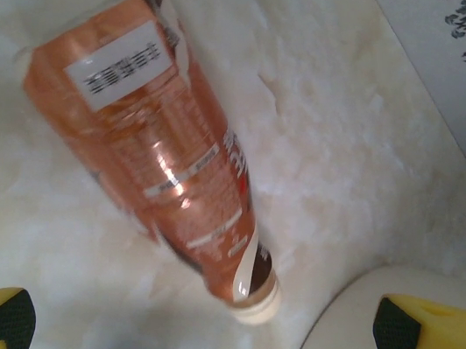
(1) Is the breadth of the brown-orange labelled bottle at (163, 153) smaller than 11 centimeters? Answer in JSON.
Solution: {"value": true}
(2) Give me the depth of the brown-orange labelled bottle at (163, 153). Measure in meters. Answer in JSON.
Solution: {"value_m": 0.109}
